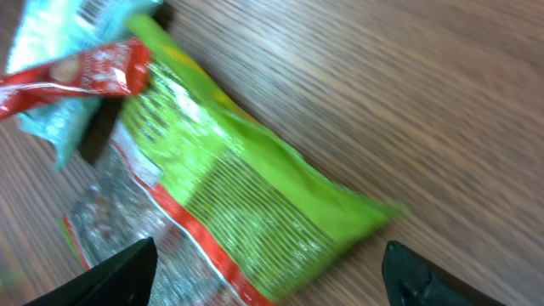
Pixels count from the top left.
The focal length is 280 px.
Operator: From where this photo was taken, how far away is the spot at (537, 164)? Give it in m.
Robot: I'd say 0.097 m.
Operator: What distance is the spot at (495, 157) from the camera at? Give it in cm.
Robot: Its depth is about 10.1 cm.
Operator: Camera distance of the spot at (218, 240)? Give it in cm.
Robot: 12.1 cm from the camera.
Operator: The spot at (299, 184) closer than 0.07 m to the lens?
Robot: no
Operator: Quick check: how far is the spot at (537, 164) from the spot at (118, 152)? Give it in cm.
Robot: Approximately 18.2 cm.
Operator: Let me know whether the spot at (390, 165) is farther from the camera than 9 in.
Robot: no
